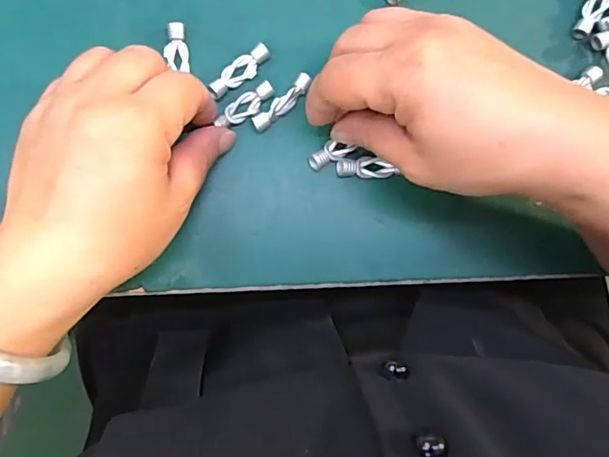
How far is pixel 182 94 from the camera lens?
216mm

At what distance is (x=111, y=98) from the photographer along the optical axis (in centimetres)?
20.0

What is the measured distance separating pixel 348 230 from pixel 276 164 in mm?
51

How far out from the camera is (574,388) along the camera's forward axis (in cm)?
20.1

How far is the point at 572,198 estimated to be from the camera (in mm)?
209

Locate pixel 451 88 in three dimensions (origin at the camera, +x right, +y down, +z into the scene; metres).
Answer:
(0.055, -0.052, 0.198)

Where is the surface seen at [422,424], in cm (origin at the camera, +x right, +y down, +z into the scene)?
(3.8, 6.4, 18.0)

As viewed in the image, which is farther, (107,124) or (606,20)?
(606,20)

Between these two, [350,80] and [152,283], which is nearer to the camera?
[350,80]

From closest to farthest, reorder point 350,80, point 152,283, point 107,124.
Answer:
point 107,124 < point 350,80 < point 152,283

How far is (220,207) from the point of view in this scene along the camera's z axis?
26.9cm

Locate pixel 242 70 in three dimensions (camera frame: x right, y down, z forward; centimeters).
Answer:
(-3.2, -8.3, 27.1)

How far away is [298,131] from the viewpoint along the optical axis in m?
0.274

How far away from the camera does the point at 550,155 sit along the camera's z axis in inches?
7.93

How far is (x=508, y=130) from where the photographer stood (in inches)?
7.87

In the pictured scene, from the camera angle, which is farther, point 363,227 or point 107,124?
point 363,227

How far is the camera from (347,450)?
174 mm

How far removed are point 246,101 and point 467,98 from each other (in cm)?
11.7

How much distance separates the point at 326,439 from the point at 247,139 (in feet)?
0.497

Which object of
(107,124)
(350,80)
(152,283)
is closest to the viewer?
(107,124)

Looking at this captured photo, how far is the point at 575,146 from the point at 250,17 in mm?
171

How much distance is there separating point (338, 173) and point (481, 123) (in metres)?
0.091

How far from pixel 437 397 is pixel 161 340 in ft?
0.586
